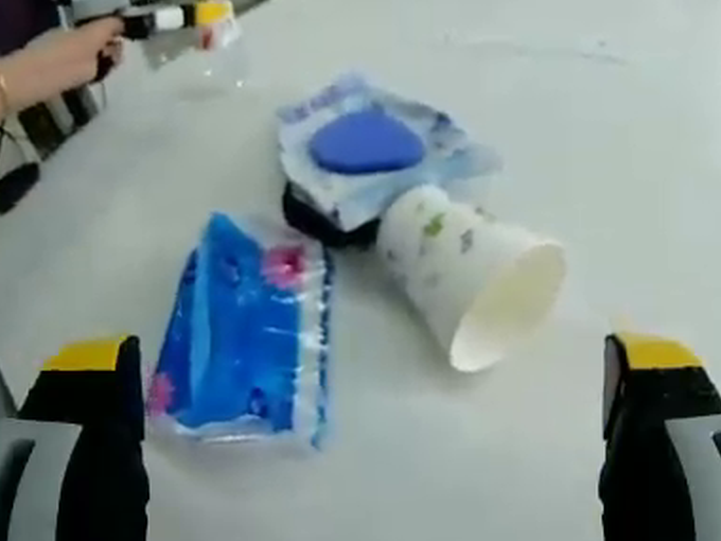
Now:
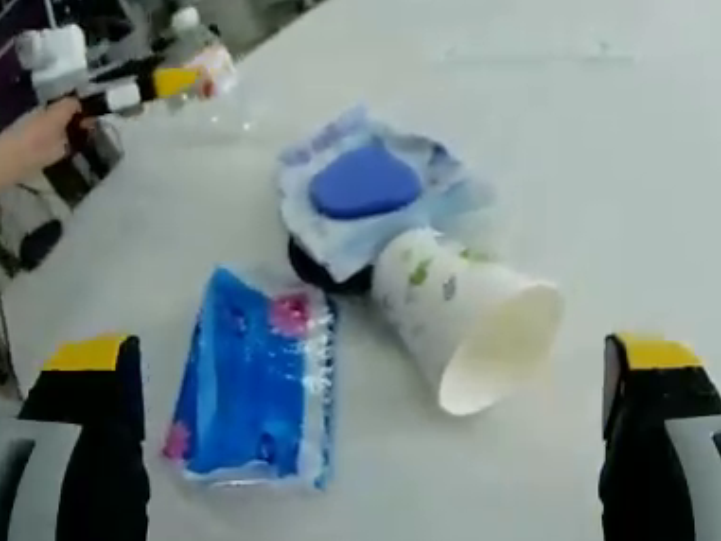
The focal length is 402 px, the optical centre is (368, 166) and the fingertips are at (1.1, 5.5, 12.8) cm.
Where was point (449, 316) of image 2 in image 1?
[467, 267]
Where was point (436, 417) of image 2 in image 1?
[438, 372]
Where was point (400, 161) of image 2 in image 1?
[402, 125]
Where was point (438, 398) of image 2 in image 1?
[448, 351]
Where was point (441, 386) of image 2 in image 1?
[454, 339]
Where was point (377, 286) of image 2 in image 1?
[383, 239]
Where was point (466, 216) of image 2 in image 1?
[471, 180]
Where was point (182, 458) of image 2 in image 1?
[167, 412]
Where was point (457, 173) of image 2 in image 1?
[460, 140]
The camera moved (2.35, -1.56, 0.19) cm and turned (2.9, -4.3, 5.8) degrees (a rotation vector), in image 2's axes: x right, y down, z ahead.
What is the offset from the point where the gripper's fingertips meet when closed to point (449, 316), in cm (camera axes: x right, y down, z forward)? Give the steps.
In image 1: (467, 267)
Lens distortion: small
Corrected for the turn = (467, 267) rotated by (-2.9, 4.3, -5.8) degrees = (512, 279)
Disparity in x = 512 - 449 = 63 px
Pixels from centre = 512 - 368 = 144 px
Depth = (focal length * move right - pixels from centre * move ahead) / disparity = (402 * 2.35 - 144 * 0.19) / 63 = (944.7 - 27.36) / 63 = 917.34 / 63 = 14.6 cm
Right of the camera ~ 3.1 cm
Down from the camera ~ 5.8 cm
Offset = (right, down, depth) - fingertips = (3.1, 5.8, 14.6) - (1.1, 5.5, 12.8) = (2.0, 0.3, 1.8) cm
Between the fingers? no
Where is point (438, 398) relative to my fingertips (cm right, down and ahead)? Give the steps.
In image 1: (448, 351)
Lens distortion: large, but it has little effect on this depth
Corrected for the turn = (448, 351) rotated by (-2.9, 4.3, -5.8) degrees = (503, 369)
Disparity in x = 503 - 438 = 65 px
Pixels from centre = 503 - 368 = 135 px
Depth = (focal length * move right - pixels from centre * move ahead) / disparity = (402 * 2.35 - 135 * 0.19) / 65 = (944.7 - 25.65) / 65 = 919.05 / 65 = 14.1 cm
Right of the camera ~ 2.8 cm
Down from the camera ~ 9.3 cm
Offset = (right, down, depth) - fingertips = (2.8, 9.3, 14.1) - (1.1, 5.5, 12.8) = (1.7, 3.8, 1.3) cm
Between the fingers? no
